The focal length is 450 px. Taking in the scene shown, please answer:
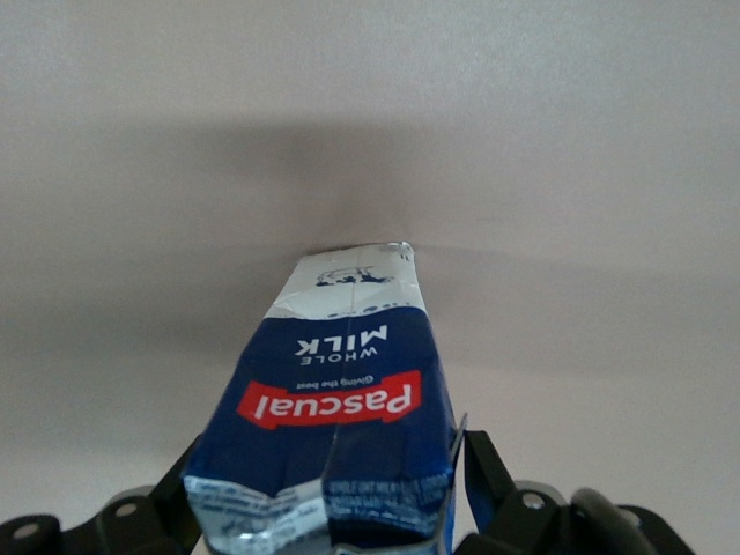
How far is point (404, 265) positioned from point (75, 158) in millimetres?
218

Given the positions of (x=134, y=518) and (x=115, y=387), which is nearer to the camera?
(x=134, y=518)

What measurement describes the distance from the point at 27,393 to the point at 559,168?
16.82 inches

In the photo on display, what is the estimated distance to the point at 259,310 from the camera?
0.315 metres

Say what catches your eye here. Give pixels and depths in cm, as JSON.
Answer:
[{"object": "milk", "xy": [341, 394], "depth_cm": 13.6}]

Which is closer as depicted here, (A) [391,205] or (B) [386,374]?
(B) [386,374]

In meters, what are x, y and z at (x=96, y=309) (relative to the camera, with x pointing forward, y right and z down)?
(0.320, -0.199, 0.022)

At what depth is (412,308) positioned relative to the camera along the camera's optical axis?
0.189 meters

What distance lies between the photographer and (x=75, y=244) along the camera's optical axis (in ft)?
0.989

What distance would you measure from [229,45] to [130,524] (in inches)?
9.53

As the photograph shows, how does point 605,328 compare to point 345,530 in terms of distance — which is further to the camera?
point 605,328

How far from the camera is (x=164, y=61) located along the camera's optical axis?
0.255 m

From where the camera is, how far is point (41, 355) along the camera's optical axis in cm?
33.8

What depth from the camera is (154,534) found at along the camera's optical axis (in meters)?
0.096

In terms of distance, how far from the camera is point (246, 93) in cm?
26.0

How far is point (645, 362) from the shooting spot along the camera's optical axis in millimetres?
318

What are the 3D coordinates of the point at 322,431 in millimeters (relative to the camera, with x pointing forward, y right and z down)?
(121, -14, 41)
